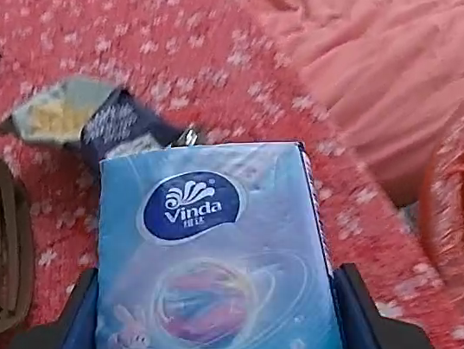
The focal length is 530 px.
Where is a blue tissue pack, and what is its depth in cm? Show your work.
Pixel: (220, 342)
Edges: (98, 306), (332, 293)
Size in the image = √((332 − 98)² + (306 − 293)²) = 234 px
Actual size ≈ 4.6 cm
Distance = focal length × actual size ÷ size in the image = 530 × 4.6 ÷ 234 = 10.4 cm
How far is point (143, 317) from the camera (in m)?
0.098
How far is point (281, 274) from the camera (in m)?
0.103
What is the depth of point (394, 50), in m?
0.736
